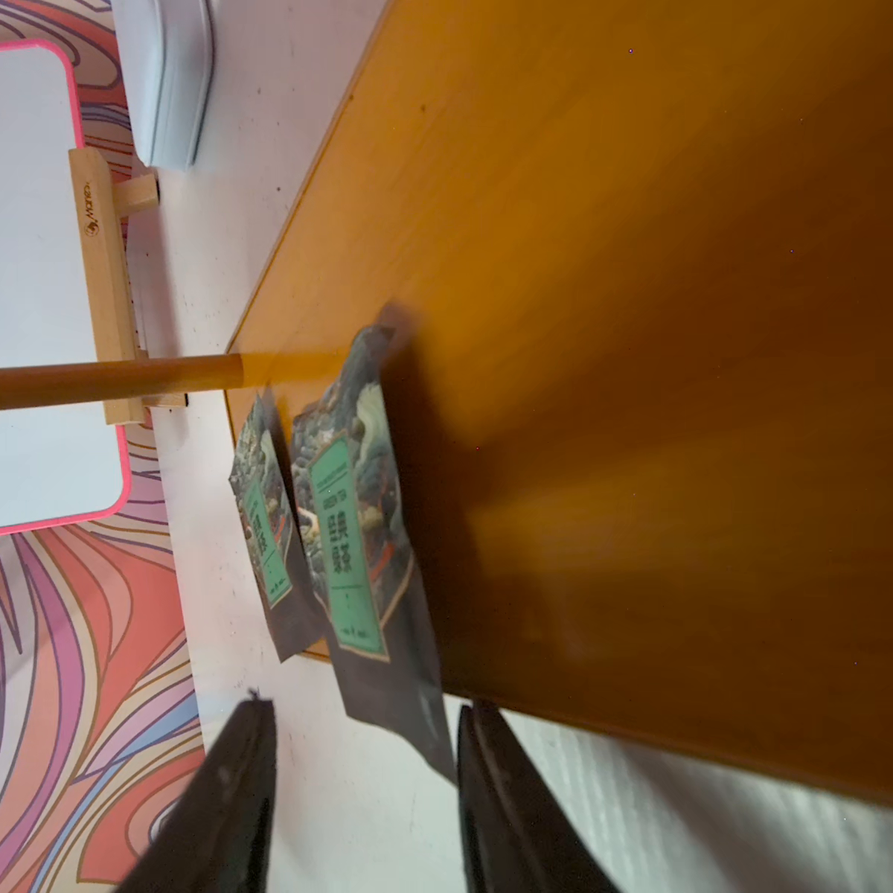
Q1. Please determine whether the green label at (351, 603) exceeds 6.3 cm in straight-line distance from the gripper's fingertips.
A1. Nope.

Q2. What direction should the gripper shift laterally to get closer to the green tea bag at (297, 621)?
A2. Left.

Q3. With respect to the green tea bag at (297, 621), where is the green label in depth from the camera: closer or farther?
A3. Closer.

